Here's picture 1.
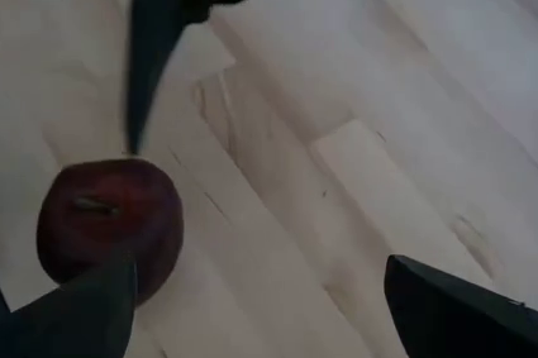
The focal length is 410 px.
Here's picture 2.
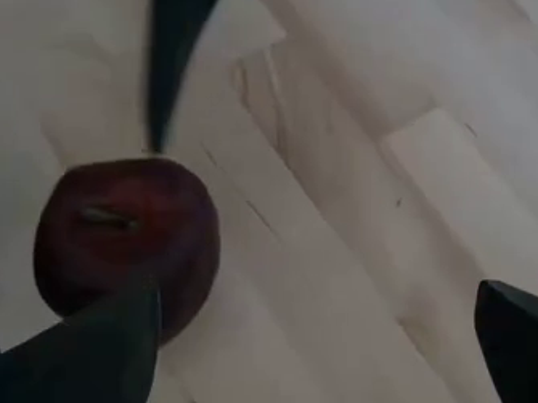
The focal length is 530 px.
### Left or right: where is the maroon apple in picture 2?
left

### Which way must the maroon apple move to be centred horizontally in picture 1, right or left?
right

